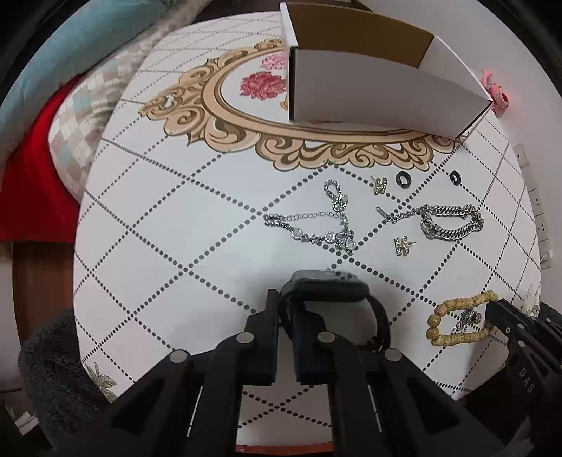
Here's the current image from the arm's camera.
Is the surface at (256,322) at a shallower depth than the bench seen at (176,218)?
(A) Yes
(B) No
(A)

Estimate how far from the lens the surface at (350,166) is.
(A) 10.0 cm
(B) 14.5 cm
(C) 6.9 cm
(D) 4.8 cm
(B)

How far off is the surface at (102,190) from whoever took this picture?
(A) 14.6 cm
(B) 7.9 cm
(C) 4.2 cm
(A)

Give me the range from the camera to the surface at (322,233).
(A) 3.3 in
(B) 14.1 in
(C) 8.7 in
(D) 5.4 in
(D)

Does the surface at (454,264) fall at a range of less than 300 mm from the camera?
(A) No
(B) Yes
(B)

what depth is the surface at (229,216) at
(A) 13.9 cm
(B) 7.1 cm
(A)

